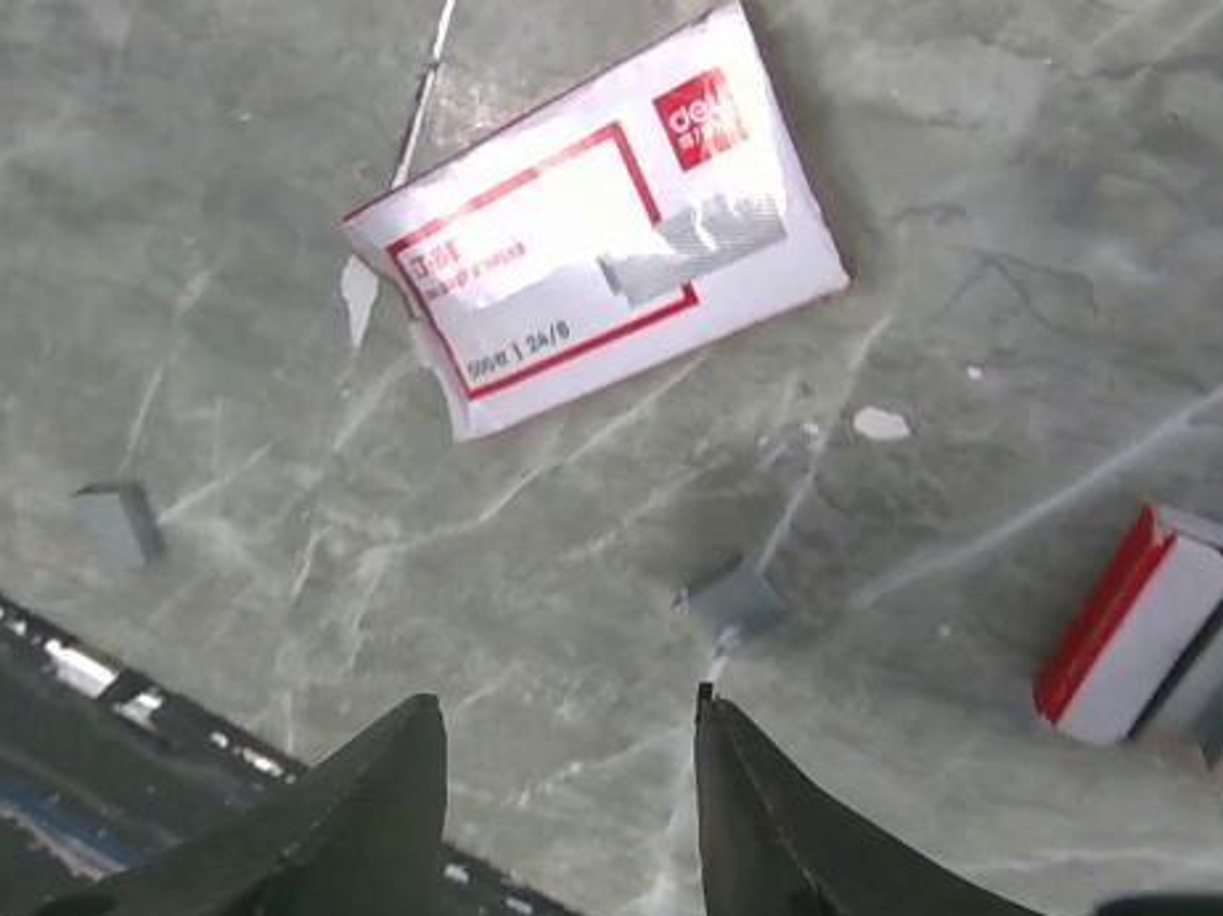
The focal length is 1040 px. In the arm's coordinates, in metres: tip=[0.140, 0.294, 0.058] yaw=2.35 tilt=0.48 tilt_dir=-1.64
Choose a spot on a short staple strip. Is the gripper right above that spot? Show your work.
Short staple strip: at (737, 604)
Going straight down, the gripper lands at: (658, 574)
Gap right in the image ~ 0.015 m
Gap up in the image ~ -0.003 m
Image right, in the arm's axes = (cos(yaw), sin(yaw)) = (cos(2.35), sin(2.35)) = (-0.703, 0.711)
Image up, in the arm's axes = (-sin(yaw), cos(yaw)) = (-0.711, -0.703)
Move = gap right * image right + gap up * image up = 0.015 * (-0.703, 0.711) + (-0.003) * (-0.711, -0.703) = (-0.008, 0.013) m
Target = tip + move = (0.140, 0.294) + (-0.008, 0.013) = (0.132, 0.307) m
Distance to move = sqrt((-0.008)**2 + 0.013**2) = 0.015 m
Lined up (within 0.02 m)? 0.015 < 0.02, so yes
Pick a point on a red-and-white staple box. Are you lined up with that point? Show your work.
Red-and-white staple box: at (599, 221)
Going straight down, the gripper lands at: (658, 574)
Gap right in the image ~ -0.005 m
Gap up in the image ~ 0.063 m
Image right, in the arm's axes = (cos(yaw), sin(yaw)) = (cos(2.35), sin(2.35)) = (-0.703, 0.711)
Image up, in the arm's axes = (-sin(yaw), cos(yaw)) = (-0.711, -0.703)
Move = gap right * image right + gap up * image up = -0.005 * (-0.703, 0.711) + 0.063 * (-0.711, -0.703) = (-0.041, -0.048) m
Target = tip + move = (0.140, 0.294) + (-0.041, -0.048) = (0.099, 0.246) m
Distance to move = sqrt((-0.041)**2 + (-0.048)**2) = 0.063 m
Lined up (within 0.02 m)? 0.063 >= 0.02, so no
